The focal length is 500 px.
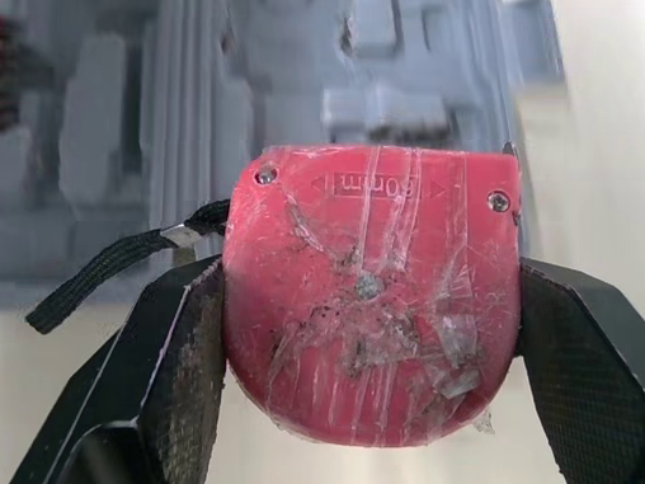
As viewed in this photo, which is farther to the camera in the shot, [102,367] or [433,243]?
[433,243]

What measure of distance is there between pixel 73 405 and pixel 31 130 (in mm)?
160

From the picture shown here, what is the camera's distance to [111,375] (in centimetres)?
6.1

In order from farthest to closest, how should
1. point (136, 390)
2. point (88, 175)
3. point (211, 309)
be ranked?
point (88, 175) > point (211, 309) > point (136, 390)

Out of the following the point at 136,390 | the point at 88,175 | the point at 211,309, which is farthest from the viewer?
the point at 88,175

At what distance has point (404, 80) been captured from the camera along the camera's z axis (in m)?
0.210

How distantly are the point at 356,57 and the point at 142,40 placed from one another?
8.7cm

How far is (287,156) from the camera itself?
9.7 cm

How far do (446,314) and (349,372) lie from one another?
20 mm

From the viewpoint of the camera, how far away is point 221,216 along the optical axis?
11.0 cm

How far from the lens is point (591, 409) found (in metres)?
0.068

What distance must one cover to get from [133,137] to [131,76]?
0.027 metres

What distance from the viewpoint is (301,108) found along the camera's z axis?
0.203 m

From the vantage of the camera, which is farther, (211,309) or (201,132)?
(201,132)

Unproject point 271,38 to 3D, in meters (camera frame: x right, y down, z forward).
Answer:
(-0.022, -0.084, 0.207)

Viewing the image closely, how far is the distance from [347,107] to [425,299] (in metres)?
0.135

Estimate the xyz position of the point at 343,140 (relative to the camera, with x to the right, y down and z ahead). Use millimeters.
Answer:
(8, -41, 201)

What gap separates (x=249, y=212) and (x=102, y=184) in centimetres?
11.4

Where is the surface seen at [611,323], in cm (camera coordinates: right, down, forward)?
(3.9, 1.1, 6.7)

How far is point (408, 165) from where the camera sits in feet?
0.310

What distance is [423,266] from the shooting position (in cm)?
8.9

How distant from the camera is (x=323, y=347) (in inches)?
3.40

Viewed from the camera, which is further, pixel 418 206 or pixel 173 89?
pixel 173 89
